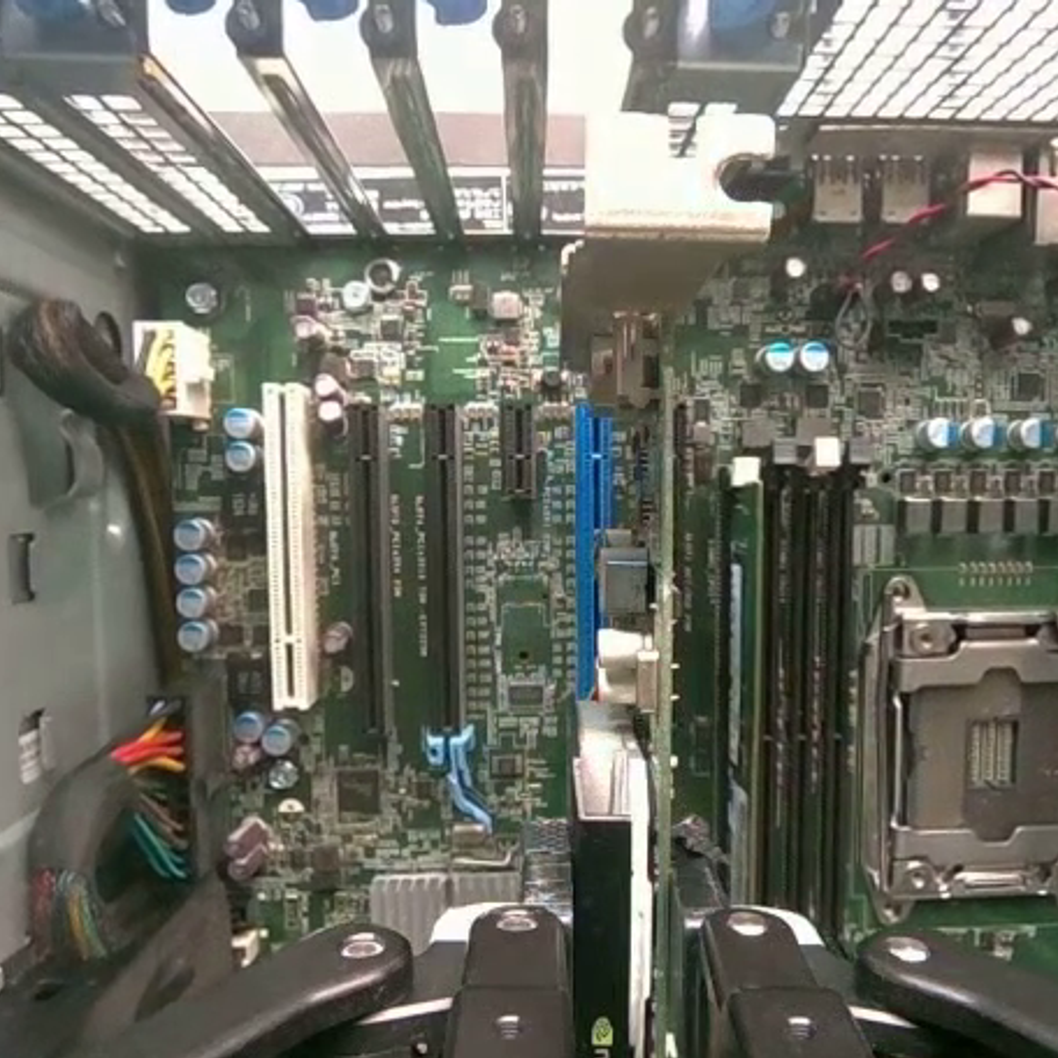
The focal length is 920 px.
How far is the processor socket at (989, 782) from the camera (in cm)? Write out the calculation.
Actual size ≈ 8.3 cm
Endpoints: (989, 613), (989, 896)
Size in the image = 896 - 613 = 283 px
Distance = focal length * actual size / size in the image = 920 * 8.3 / 283 = 27.0 cm
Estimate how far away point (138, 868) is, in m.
0.216
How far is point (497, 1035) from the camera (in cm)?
8.3
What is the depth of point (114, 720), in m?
0.229
